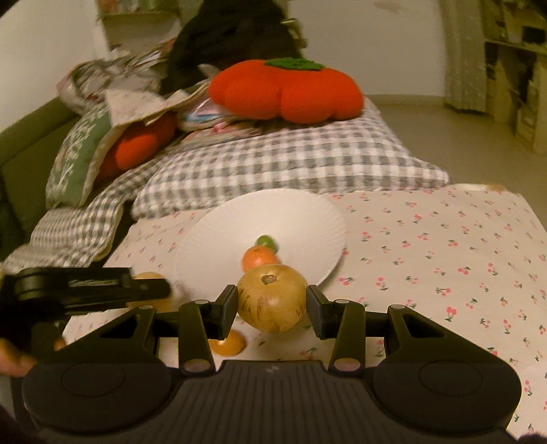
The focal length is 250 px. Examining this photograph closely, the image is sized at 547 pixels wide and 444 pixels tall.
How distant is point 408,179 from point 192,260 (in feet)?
1.15

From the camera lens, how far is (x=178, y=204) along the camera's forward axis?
46.9cm

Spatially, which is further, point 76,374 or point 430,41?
point 430,41

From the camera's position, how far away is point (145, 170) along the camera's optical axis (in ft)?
1.93

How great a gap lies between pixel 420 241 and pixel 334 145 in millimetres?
216

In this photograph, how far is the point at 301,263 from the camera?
29.0cm

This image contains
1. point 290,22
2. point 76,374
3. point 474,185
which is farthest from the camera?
point 290,22

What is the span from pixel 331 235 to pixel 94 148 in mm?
571

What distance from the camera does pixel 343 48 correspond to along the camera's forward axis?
1.66 meters

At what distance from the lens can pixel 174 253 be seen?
387 mm

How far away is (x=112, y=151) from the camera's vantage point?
1.812ft

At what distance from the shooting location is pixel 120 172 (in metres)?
0.60

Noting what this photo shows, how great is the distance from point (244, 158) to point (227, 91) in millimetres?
169

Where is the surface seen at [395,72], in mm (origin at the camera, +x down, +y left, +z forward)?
(-1366, -1059, 1666)

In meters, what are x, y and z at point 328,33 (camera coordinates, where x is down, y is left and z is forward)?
(-1.649, -0.467, 1.595)

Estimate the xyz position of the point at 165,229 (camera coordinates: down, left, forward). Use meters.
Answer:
(-0.005, 0.199, 0.448)

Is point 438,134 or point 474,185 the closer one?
point 474,185

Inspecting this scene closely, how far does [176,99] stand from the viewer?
704mm

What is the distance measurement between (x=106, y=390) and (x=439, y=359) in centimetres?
8.2

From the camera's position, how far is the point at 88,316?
12.70 inches

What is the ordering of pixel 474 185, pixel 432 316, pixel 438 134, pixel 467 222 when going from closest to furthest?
pixel 432 316 < pixel 467 222 < pixel 474 185 < pixel 438 134

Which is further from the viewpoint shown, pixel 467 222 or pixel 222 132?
pixel 222 132

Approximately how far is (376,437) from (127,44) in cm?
209.7
